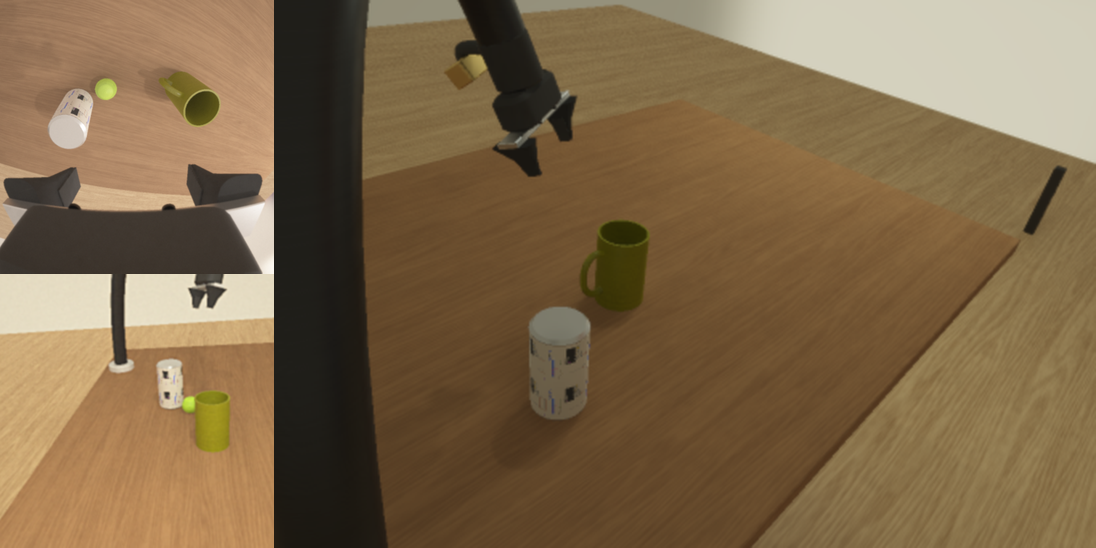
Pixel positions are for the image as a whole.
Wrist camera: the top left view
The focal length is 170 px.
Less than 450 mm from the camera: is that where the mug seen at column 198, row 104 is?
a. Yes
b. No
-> a
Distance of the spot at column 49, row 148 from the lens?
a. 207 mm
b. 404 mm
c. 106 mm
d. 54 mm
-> b
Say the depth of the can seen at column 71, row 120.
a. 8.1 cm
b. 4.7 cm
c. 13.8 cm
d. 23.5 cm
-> d
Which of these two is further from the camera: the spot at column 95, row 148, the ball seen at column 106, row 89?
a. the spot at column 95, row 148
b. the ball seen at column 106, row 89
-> a
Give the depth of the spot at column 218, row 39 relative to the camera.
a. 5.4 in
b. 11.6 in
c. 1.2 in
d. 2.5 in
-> b
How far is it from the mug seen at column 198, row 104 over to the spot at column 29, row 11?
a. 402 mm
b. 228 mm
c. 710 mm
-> a
